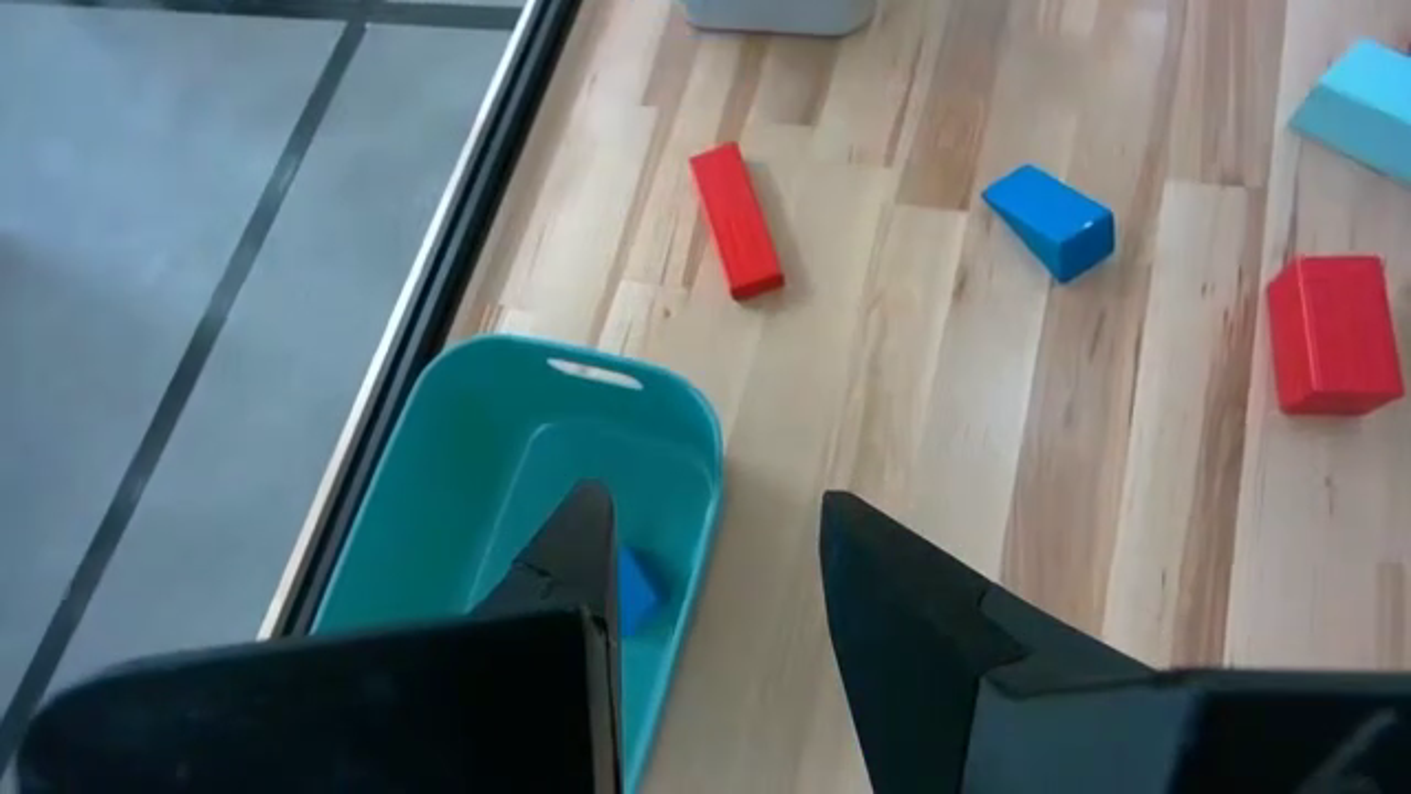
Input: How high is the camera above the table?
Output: It's 34.3 centimetres up.
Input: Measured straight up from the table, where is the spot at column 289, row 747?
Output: Its height is 30.6 centimetres.
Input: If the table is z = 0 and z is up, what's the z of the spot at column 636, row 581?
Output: Its height is 2.1 centimetres.
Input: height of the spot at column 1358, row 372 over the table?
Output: It's 3.0 centimetres up.
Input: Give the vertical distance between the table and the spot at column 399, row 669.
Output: It's 30.6 centimetres up.
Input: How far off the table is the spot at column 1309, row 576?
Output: Its height is 0.0 centimetres.
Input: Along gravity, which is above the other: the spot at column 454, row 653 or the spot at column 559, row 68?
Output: The spot at column 454, row 653 is higher.
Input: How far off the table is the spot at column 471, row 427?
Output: Its height is 4.2 centimetres.
